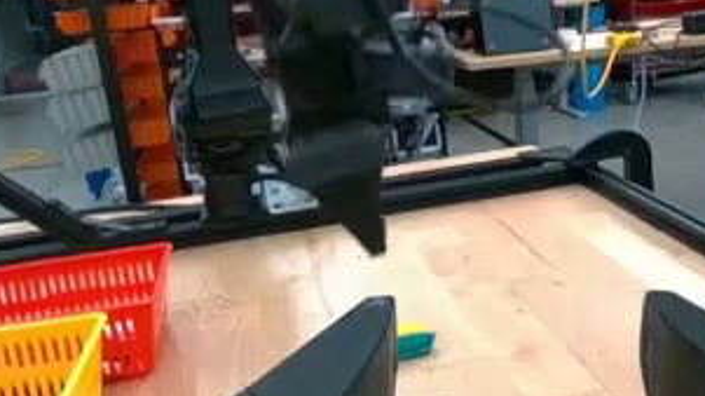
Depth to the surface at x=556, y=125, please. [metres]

3.741

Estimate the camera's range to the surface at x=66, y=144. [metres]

2.886

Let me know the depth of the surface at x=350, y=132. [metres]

0.431

